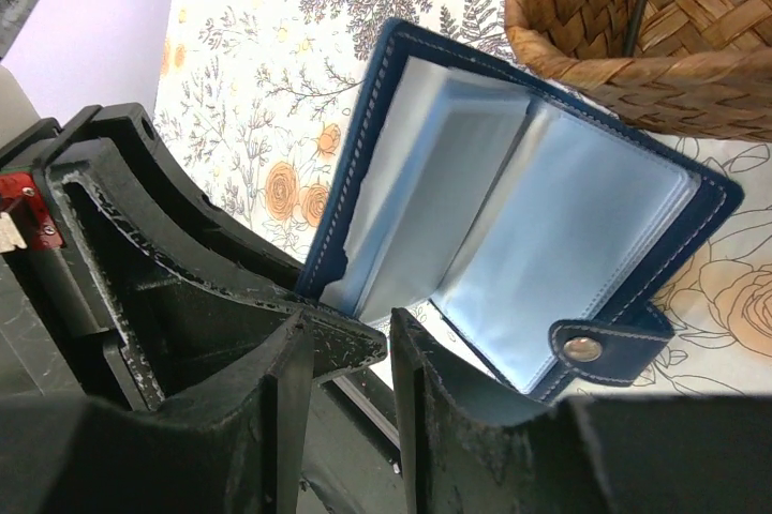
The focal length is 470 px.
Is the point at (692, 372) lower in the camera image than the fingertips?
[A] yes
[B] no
[A] yes
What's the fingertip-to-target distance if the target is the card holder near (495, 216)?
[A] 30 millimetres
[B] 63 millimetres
[B] 63 millimetres
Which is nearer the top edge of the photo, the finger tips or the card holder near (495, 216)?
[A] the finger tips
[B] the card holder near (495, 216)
[B] the card holder near (495, 216)
